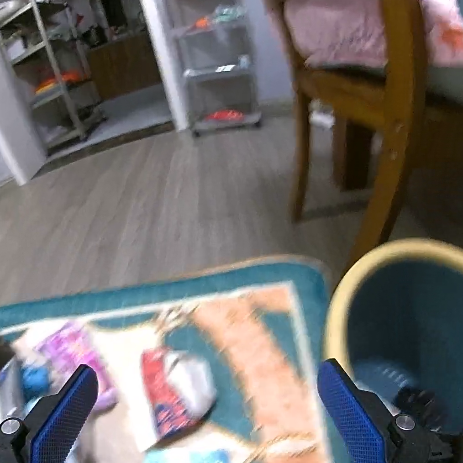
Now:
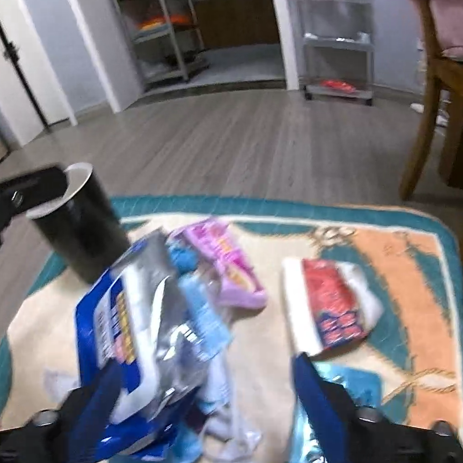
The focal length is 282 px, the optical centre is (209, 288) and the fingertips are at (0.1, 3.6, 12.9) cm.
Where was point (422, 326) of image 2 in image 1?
[270, 392]
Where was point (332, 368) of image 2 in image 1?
[171, 454]
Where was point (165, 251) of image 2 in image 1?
[20, 377]
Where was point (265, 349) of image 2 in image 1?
[122, 439]
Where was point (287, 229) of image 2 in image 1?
[133, 320]
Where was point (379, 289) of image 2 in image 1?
[218, 366]
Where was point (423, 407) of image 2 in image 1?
out of view
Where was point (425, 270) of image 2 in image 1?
[273, 331]
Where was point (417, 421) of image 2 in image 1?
out of view
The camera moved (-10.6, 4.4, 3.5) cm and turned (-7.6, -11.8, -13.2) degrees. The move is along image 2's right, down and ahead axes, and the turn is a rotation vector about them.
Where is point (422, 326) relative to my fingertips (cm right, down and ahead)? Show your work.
Match in image 1: (270, 392)
Lens distortion: too large to triangulate
Depth: about 19.4 cm
Right of the camera: about 18.8 cm
Down from the camera: about 3.4 cm
From the fingertips = (right, down, depth) - fingertips = (18.8, 3.4, 19.4) - (0.1, 3.6, 12.9) = (18.7, -0.2, 6.5) cm
Between the fingers? no
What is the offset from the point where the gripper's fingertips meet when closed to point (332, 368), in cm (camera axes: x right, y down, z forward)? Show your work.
Match in image 1: (171, 454)
Lens distortion: too large to triangulate
Depth: about 18.9 cm
Right of the camera: about 9.2 cm
Down from the camera: about 6.0 cm
From the fingertips = (right, down, depth) - fingertips = (9.2, 6.0, 18.9) - (0.1, 3.6, 12.9) = (9.1, 2.4, 6.0) cm
Between the fingers? no
